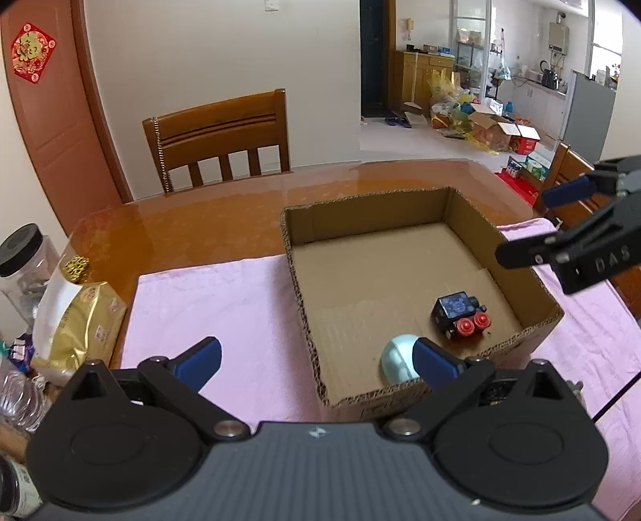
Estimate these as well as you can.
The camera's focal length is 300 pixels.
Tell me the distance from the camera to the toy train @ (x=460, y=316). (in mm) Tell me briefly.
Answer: The camera is 269 millimetres from the toy train @ (x=460, y=316).
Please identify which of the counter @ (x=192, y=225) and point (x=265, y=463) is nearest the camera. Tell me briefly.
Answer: Point (x=265, y=463).
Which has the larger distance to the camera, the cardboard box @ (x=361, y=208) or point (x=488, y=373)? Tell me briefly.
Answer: The cardboard box @ (x=361, y=208), it's more distant.
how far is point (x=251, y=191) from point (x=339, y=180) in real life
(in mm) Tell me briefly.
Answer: Looks like 167 millimetres.
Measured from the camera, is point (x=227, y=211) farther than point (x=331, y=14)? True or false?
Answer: false
